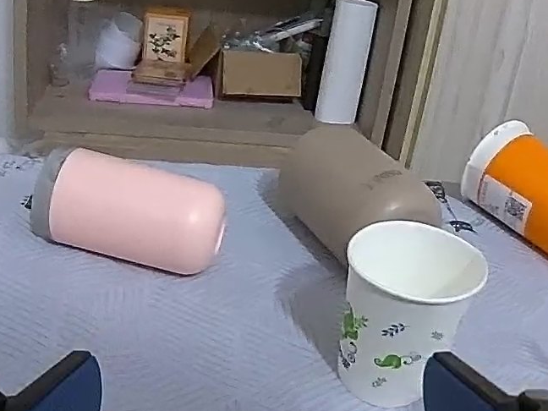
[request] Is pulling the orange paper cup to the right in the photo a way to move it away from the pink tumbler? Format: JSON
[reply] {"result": "yes"}
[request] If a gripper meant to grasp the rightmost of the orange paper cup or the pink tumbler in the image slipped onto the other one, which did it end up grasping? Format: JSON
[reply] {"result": "the pink tumbler"}
